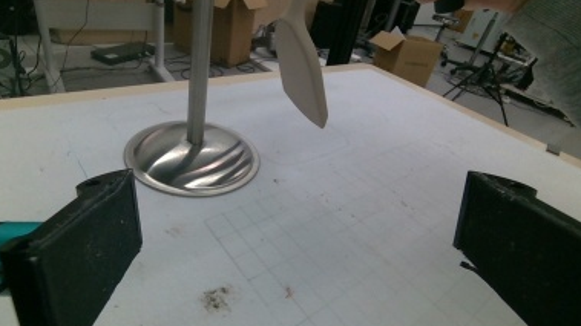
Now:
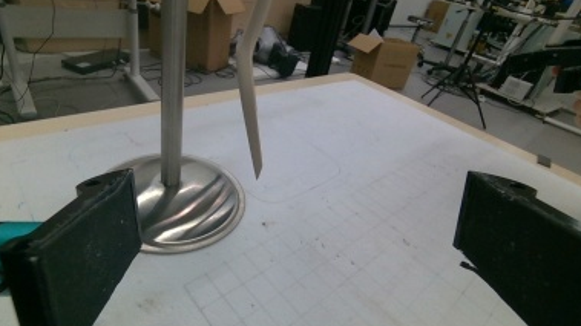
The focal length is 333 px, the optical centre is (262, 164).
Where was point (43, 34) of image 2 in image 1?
[76, 25]
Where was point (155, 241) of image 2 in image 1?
[183, 186]
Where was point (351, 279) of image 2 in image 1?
[350, 227]
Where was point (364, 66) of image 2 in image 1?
[384, 63]
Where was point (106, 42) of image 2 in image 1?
[133, 34]
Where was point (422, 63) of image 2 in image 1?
[445, 63]
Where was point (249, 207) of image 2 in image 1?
[263, 166]
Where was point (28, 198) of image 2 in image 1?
[75, 148]
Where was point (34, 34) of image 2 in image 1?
[68, 25]
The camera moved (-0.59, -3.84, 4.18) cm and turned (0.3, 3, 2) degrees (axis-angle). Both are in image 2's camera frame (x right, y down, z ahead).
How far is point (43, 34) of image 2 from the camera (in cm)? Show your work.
Match in image 1: (76, 25)
Lens distortion: small
Corrected for the turn = (76, 25) rotated by (-0.3, -3, -2) degrees = (48, 30)
Shift in x = 48 − 43 = 5 px, too small to triangulate
Estimated depth ≈ 160.4 cm
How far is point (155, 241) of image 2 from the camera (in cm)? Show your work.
Match in image 1: (183, 186)
Lens distortion: small
Corrected for the turn = (183, 186) rotated by (-0.3, -3, -2) degrees = (165, 191)
Shift in y = 191 − 241 = -50 px
Pixels from centre = 191 − 164 = 27 px
Depth = (focal length × move down − pixels from centre × move ahead) / shift = (333 × (-3.84) − 27 × 4.18) / (-50) = (-1278.72 − 112.86) / (-50) = -1391.58 / (-50) = 27.8 cm
